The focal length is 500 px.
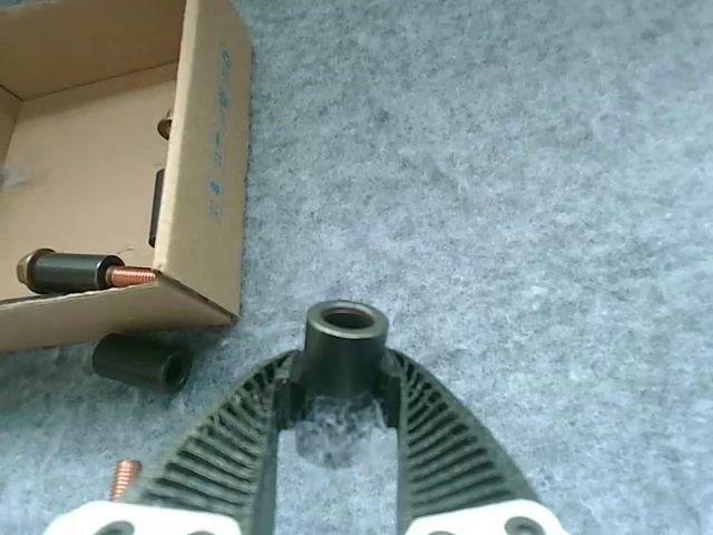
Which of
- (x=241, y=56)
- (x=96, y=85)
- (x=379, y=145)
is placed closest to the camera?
(x=379, y=145)

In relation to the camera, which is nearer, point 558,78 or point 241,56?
point 558,78

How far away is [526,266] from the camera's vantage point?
0.601ft

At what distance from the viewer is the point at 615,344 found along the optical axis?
167mm

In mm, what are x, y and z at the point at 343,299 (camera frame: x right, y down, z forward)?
(-10, 12, 197)

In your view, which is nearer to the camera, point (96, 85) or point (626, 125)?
point (626, 125)

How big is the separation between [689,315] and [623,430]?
4.4 cm

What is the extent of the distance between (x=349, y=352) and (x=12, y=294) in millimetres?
216

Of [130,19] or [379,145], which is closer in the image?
[379,145]

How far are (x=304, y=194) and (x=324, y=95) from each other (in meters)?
0.053

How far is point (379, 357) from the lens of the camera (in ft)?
0.348

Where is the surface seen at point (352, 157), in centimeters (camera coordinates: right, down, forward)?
(-0.7, -4.8, 22.0)

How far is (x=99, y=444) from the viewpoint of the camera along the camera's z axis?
202 mm

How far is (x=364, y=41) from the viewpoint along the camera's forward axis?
24.3cm

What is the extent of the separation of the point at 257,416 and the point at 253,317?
0.364 ft

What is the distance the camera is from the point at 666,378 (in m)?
0.160

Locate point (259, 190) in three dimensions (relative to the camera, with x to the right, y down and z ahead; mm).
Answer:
(-50, -35, 227)

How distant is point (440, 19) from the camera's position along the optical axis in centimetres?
23.6

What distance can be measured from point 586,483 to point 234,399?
116 millimetres

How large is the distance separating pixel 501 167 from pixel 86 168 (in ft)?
0.675

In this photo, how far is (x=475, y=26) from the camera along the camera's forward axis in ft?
0.754

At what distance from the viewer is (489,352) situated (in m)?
0.176

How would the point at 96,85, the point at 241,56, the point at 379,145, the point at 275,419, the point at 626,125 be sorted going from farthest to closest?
the point at 96,85
the point at 241,56
the point at 379,145
the point at 626,125
the point at 275,419
